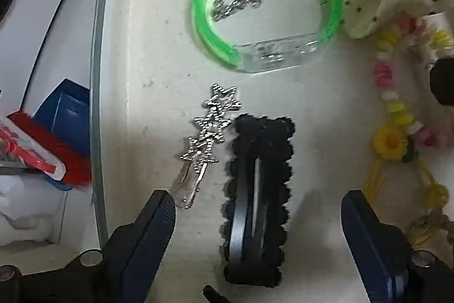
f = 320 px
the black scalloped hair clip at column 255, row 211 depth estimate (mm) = 144
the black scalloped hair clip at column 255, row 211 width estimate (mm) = 28
